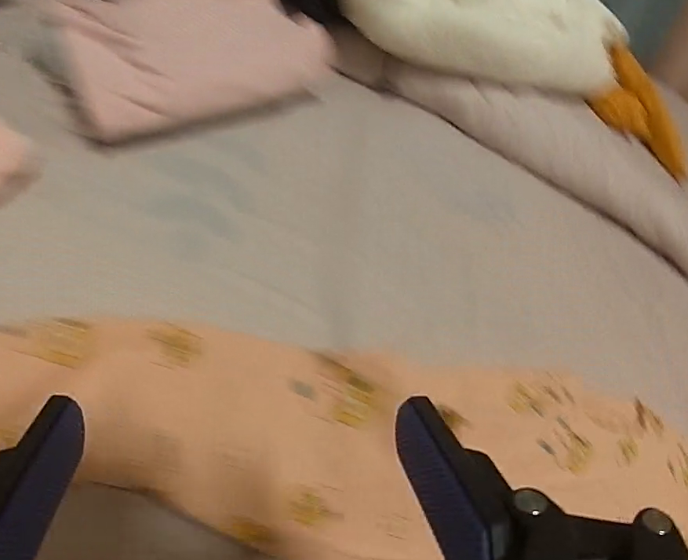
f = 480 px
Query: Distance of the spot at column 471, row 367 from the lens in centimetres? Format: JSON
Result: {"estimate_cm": 34.4}
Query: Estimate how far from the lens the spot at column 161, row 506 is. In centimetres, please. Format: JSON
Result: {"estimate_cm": 20.9}
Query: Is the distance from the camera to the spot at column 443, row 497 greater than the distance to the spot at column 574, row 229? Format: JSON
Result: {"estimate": false}
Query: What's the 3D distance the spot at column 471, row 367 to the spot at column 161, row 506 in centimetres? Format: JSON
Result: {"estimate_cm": 23.2}
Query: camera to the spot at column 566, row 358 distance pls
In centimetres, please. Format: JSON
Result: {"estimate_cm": 39.6}
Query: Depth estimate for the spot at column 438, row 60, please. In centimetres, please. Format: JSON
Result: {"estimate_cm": 51.8}
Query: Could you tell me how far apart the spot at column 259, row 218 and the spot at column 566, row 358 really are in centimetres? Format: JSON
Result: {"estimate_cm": 29.1}
